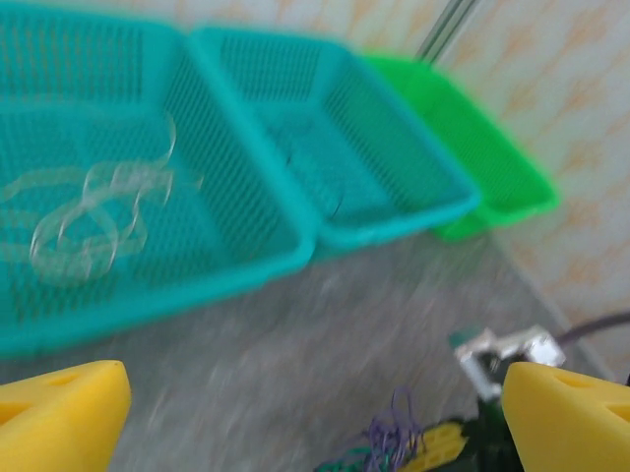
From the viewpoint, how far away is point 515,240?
0.706 m

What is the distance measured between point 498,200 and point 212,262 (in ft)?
1.770

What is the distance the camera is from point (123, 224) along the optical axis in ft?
1.242

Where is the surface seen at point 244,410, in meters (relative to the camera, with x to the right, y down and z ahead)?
(-0.056, 0.147, 0.326)

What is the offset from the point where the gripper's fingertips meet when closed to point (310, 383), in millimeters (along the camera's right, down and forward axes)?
(-1, 104, 271)

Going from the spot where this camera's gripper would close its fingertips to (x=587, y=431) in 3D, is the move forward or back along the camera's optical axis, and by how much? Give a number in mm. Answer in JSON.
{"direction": "back", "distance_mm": 26}

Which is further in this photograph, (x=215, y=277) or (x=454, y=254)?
(x=454, y=254)

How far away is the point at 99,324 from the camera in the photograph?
22.3 cm

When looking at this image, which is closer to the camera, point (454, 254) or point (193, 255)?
point (193, 255)

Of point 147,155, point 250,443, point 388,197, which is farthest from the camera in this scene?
point 388,197

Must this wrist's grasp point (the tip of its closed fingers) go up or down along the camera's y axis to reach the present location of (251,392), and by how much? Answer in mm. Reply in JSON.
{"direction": "down", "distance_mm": 102}

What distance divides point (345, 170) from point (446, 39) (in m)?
0.378

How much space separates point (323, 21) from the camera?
606 millimetres

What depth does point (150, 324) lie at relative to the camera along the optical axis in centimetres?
33.7

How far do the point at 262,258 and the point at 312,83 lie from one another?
382 millimetres

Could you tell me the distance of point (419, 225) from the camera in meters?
0.404

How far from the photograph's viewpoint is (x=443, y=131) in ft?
2.496

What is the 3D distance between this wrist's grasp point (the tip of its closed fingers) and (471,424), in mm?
230

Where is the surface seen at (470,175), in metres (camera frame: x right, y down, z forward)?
(0.302, -0.116, 0.730)

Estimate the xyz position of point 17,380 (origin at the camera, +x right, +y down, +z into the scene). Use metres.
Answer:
(-0.211, 0.103, 0.276)

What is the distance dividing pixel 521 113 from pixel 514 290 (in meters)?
0.312

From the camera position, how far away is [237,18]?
1.746 feet

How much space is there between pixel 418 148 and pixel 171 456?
45.1cm

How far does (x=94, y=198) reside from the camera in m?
0.383

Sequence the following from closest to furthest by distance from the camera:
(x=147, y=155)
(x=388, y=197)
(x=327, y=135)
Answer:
(x=147, y=155) → (x=388, y=197) → (x=327, y=135)

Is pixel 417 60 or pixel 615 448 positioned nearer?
pixel 615 448

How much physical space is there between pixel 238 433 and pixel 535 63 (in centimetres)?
70.1
